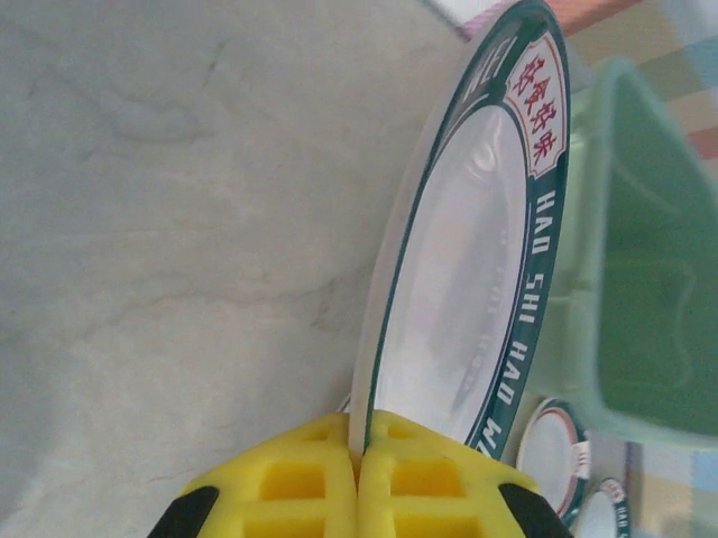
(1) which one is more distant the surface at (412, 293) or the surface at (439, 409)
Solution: the surface at (439, 409)
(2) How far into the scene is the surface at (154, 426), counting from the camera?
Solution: ~0.279 m
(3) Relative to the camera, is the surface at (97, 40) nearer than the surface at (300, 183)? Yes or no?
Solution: yes
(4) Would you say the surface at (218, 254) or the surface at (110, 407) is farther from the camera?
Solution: the surface at (218, 254)
